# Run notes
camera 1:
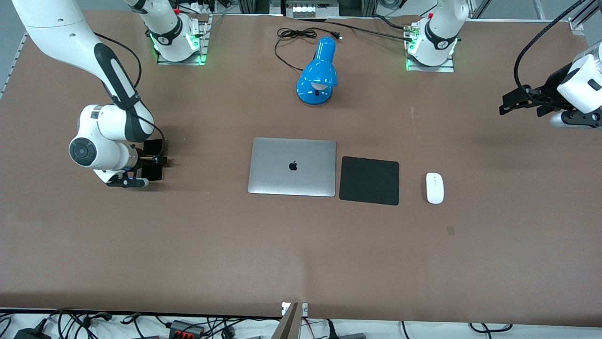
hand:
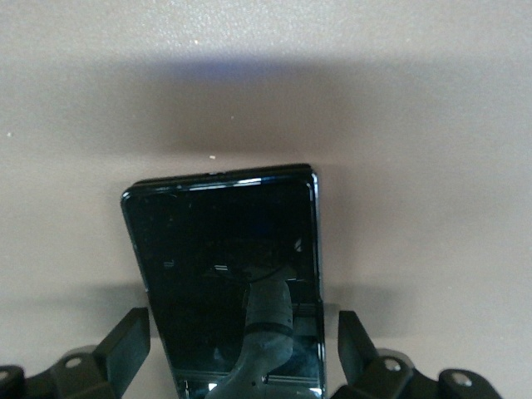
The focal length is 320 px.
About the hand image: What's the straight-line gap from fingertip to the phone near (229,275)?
0.049 m
